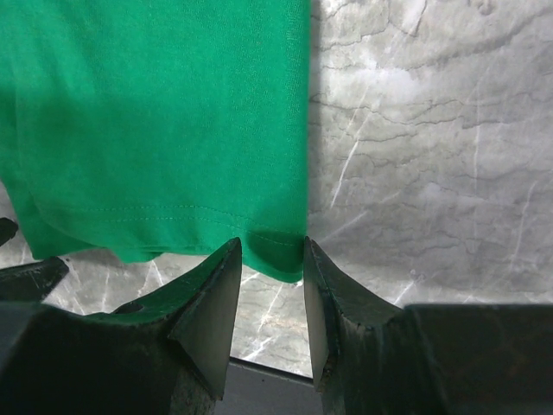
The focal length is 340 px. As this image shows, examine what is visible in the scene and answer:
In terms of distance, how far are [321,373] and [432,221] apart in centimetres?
8.3

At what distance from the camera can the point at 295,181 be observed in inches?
5.73

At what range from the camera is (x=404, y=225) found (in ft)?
0.472

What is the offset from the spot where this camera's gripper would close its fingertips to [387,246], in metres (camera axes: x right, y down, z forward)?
(0.052, 0.000, 0.002)

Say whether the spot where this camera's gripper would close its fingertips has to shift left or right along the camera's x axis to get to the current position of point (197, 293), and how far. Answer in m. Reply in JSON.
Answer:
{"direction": "left", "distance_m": 0.017}

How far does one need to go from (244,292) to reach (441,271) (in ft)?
0.334

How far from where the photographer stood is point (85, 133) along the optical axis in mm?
163

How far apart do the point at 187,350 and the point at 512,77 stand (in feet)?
0.412

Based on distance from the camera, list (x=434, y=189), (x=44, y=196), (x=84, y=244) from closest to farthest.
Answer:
(x=434, y=189) → (x=44, y=196) → (x=84, y=244)

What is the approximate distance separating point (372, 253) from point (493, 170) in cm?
5.9

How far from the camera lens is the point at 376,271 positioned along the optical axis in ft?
0.519

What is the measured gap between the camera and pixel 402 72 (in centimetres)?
11.8

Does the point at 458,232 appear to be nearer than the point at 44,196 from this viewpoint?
Yes

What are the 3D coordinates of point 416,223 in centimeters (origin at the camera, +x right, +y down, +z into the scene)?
(5.5, 0.7, 14.2)

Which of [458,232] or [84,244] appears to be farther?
[84,244]

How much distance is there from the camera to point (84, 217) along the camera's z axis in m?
0.176

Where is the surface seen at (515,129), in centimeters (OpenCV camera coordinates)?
(8.0, -2.6, 11.6)

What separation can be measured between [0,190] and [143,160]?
0.420 feet

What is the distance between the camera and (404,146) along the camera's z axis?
12.9 cm

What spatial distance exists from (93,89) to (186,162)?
5.4 centimetres

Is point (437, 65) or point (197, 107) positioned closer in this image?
point (437, 65)

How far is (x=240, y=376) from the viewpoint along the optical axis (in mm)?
225

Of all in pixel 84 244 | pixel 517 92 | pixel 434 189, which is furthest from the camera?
pixel 84 244

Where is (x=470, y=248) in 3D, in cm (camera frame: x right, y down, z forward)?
(7.7, 1.8, 13.9)

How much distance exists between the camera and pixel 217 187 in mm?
157

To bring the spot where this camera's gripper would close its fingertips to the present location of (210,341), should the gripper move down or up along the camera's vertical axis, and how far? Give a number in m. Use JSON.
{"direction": "down", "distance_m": 0.019}

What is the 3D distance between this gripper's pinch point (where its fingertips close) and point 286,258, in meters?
0.016
